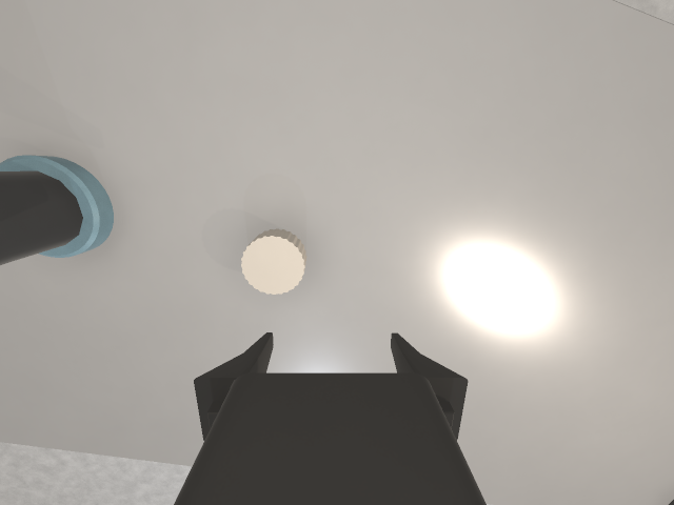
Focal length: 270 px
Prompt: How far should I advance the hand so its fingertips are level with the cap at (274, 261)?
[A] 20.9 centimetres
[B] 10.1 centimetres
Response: B

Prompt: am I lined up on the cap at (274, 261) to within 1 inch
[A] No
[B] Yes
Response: A

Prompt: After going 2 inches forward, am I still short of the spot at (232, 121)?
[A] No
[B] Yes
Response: B

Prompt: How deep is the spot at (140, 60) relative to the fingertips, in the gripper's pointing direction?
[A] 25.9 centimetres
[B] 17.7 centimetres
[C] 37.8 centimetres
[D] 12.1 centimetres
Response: D

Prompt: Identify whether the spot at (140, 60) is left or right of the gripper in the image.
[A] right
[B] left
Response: B

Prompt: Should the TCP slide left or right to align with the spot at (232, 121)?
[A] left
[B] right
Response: A

